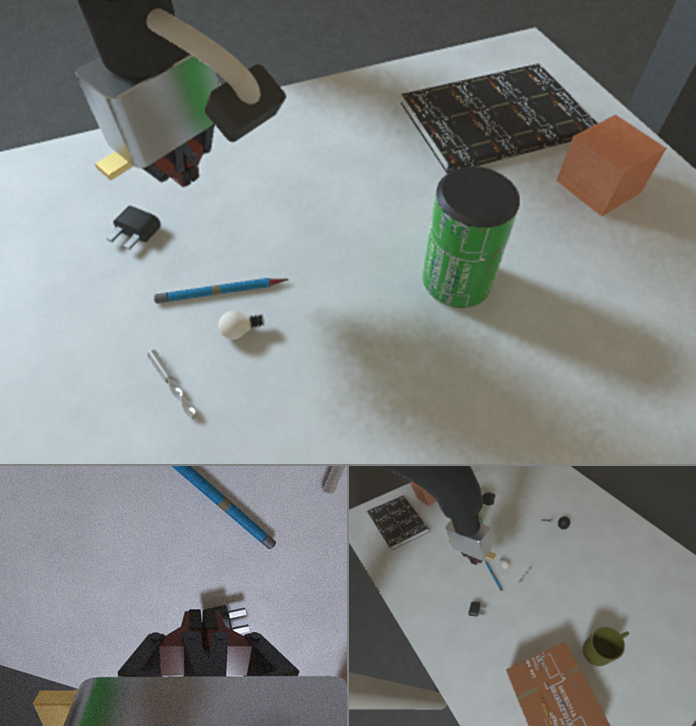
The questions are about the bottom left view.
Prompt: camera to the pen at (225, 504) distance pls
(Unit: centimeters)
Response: 20.1

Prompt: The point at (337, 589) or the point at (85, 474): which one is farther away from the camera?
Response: point at (337, 589)

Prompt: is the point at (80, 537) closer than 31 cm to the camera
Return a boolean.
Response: True

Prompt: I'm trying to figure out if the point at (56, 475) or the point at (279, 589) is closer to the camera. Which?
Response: point at (56, 475)

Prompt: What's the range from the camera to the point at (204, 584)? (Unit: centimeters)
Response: 25.1

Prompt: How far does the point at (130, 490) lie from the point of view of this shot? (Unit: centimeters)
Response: 20.8

